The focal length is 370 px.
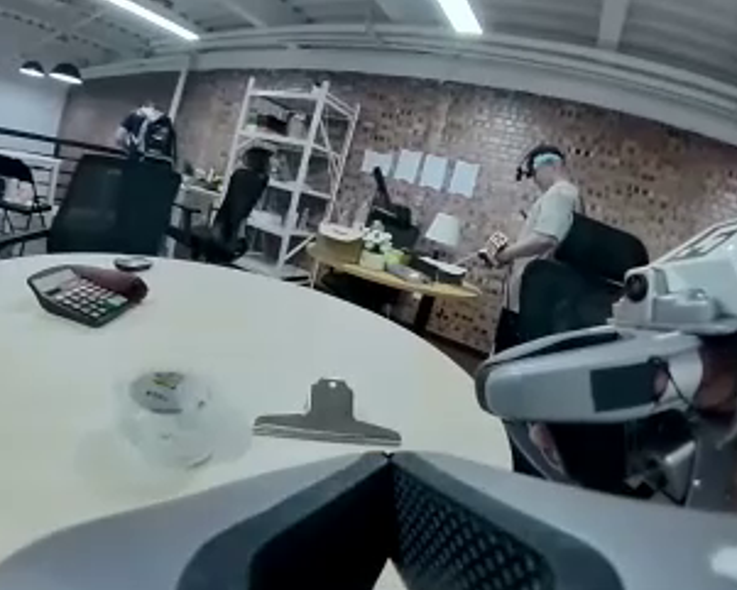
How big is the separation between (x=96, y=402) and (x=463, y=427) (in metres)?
0.480

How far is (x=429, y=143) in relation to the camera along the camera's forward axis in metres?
3.013

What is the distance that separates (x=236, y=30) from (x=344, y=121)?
5.390 feet

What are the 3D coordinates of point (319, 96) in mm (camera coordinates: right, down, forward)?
(-419, -1667, 2838)

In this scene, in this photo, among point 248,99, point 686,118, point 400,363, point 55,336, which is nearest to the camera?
point 55,336

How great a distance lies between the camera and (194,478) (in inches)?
12.11

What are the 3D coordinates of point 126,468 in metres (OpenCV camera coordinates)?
(-0.215, 0.159, 0.285)

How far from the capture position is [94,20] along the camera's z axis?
338.4cm

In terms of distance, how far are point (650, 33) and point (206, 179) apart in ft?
13.254

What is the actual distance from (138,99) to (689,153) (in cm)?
604.9

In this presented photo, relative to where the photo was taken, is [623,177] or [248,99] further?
[248,99]

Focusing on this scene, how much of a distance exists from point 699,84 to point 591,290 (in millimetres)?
2272

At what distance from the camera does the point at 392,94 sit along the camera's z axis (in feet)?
10.146

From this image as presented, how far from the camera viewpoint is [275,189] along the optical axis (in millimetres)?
3445

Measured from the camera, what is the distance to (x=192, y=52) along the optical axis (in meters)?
3.796

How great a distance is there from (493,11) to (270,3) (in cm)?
211.3

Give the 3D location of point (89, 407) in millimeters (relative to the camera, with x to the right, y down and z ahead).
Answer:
(-295, 124, 336)

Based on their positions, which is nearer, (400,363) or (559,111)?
(400,363)

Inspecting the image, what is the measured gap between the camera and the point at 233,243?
2.529m

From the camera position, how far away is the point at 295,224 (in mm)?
3384

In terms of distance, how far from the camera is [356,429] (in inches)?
17.87

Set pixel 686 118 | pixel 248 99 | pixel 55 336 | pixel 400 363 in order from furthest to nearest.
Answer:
1. pixel 248 99
2. pixel 686 118
3. pixel 400 363
4. pixel 55 336

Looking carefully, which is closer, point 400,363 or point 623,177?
point 400,363
